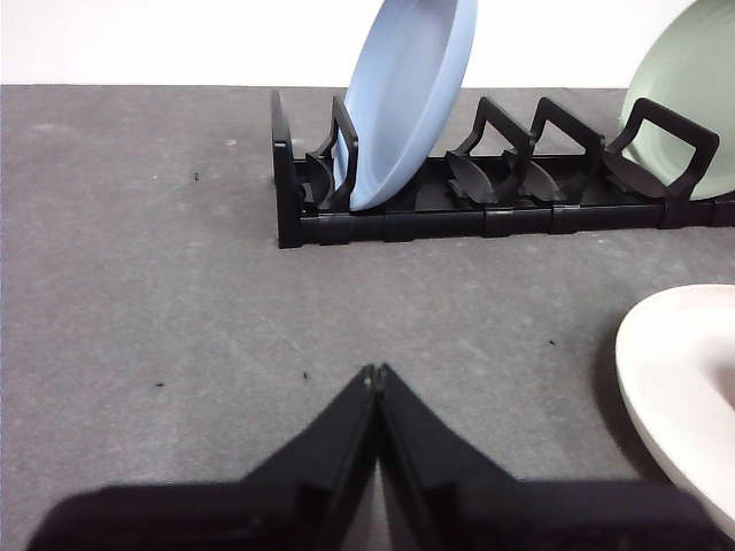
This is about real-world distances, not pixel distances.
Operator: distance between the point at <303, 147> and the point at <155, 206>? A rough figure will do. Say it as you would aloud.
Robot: One hundred seventy-four millimetres
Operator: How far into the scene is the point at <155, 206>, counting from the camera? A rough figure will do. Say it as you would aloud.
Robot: Four hundred eleven millimetres
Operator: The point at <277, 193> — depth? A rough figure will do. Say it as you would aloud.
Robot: Three hundred fifty-two millimetres
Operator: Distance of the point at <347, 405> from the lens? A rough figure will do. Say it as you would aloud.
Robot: One hundred five millimetres
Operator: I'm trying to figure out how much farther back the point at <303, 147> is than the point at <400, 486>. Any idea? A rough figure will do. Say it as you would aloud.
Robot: Four hundred forty-one millimetres
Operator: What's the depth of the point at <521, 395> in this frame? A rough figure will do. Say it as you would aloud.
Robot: Two hundred seventy-seven millimetres
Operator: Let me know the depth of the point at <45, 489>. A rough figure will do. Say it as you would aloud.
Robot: Two hundred sixteen millimetres
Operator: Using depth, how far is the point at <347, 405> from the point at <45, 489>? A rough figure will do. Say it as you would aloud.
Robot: One hundred eighty-three millimetres
